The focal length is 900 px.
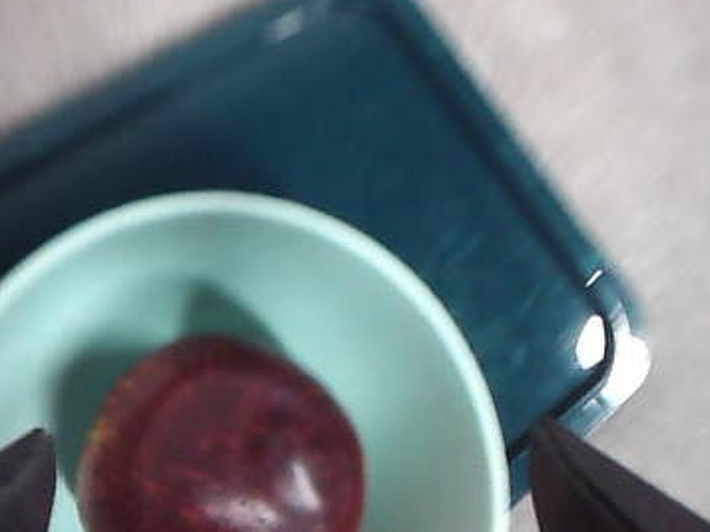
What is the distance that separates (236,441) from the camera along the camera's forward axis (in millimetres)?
182

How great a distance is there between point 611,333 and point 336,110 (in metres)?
0.11

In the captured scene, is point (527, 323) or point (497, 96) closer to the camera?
point (527, 323)

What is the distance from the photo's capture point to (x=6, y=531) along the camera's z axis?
103mm

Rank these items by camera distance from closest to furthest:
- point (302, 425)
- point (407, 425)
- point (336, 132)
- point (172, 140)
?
point (302, 425)
point (407, 425)
point (172, 140)
point (336, 132)

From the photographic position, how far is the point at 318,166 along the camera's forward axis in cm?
27.2

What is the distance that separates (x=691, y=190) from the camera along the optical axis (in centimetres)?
33.0

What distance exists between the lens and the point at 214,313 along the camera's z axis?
0.24 metres

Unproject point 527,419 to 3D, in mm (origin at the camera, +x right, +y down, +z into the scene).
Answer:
(51, 46, 277)

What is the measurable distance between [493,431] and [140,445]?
0.08 m

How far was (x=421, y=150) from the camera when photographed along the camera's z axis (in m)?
0.29

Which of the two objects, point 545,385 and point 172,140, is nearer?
point 172,140

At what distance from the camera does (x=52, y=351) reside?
223 millimetres

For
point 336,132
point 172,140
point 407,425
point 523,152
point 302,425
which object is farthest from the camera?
point 523,152

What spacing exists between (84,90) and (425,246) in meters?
0.11

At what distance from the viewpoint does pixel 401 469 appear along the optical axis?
227 millimetres

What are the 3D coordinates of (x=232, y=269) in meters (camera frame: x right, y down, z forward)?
(-0.032, 0.001, 0.232)

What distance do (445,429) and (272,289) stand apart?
0.06 m

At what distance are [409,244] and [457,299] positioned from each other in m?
0.02

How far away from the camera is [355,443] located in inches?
8.01

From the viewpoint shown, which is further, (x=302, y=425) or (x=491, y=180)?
(x=491, y=180)

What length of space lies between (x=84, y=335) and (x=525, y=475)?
133 mm

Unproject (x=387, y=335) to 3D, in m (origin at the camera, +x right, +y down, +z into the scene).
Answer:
(0.008, 0.017, 0.225)
